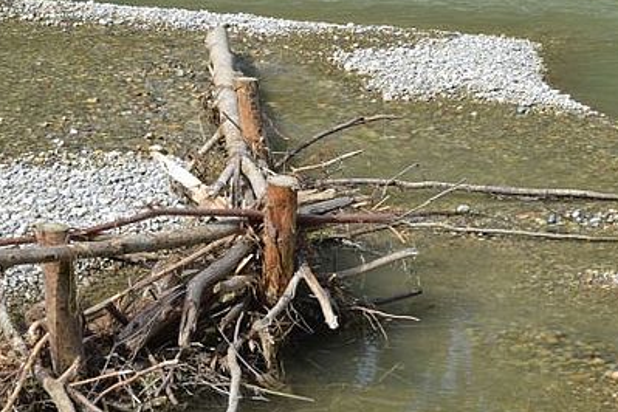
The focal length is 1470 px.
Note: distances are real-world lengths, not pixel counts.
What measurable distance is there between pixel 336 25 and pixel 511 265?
845cm

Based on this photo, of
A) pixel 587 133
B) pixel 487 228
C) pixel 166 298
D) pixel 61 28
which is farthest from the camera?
pixel 61 28

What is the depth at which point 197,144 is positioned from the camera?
1585 cm

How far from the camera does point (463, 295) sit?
1269 centimetres

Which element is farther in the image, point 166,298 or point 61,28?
point 61,28

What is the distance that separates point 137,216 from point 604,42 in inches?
437

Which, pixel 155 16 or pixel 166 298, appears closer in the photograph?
pixel 166 298

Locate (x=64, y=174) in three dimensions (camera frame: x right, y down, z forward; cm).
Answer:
(-246, -32, 1481)

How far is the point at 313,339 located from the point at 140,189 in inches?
128

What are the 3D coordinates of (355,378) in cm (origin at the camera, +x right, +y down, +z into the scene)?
(36, 133, 1127)

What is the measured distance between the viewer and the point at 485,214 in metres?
14.4

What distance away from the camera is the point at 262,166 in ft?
43.3

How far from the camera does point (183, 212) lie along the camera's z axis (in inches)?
436

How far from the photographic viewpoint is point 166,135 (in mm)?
16146

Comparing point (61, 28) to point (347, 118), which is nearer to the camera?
point (347, 118)

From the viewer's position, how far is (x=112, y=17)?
20.8m

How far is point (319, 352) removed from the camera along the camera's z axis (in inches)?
460

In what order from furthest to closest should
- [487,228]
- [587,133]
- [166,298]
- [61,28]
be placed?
[61,28], [587,133], [487,228], [166,298]

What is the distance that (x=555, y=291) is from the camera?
12.8 metres

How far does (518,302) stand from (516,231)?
155cm

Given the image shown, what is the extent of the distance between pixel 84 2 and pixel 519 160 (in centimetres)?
860

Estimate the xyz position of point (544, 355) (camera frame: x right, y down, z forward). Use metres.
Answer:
(1.86, 1.18, 11.58)

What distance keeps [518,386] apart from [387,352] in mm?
1158
